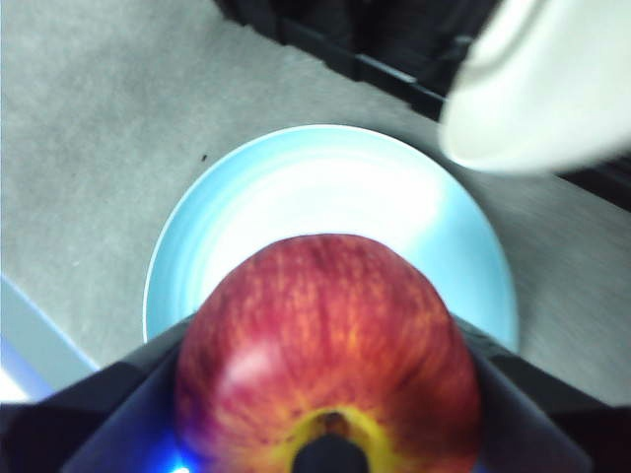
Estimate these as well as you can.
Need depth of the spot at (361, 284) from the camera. 0.087 meters.
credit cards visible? No.
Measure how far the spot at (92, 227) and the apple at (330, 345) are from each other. 0.280 meters.
